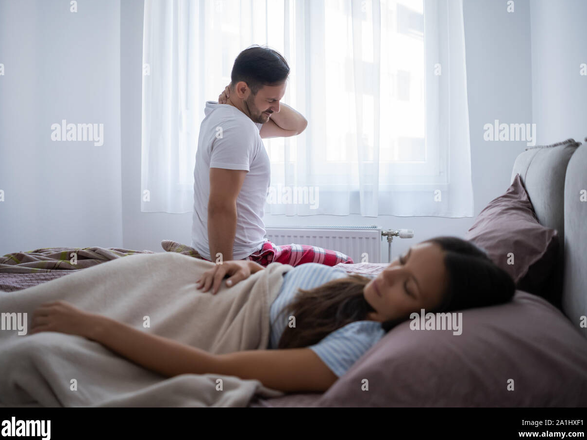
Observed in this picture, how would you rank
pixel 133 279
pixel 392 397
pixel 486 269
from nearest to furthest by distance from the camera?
pixel 392 397, pixel 486 269, pixel 133 279

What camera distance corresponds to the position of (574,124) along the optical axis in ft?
5.41

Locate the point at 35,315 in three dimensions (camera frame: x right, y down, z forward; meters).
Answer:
(-0.51, 0.19, 0.86)

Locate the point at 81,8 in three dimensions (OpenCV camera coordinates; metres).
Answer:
(-1.32, -1.31, 2.70)

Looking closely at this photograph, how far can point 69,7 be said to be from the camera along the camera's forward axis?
2627mm

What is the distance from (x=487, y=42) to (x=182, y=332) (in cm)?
236

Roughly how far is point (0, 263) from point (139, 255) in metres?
0.73

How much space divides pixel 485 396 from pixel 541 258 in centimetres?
46

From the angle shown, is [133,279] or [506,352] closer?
[506,352]

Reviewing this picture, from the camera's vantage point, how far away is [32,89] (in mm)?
2419

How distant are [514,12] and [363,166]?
1171 mm

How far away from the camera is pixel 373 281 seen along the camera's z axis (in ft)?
2.82

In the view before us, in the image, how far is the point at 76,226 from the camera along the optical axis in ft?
8.86

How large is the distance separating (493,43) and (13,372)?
2.63 metres

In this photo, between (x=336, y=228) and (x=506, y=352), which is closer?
(x=506, y=352)

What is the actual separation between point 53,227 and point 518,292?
8.27 feet

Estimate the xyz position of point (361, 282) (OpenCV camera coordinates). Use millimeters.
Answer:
(142, 130, 907)

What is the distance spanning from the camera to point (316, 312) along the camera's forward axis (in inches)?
33.3

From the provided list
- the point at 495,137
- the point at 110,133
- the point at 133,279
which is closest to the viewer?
the point at 133,279

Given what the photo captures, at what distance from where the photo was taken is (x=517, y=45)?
2.38m

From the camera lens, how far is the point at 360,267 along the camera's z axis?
1.64 metres

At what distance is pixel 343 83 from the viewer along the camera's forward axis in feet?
8.32

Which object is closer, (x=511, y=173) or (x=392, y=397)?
(x=392, y=397)
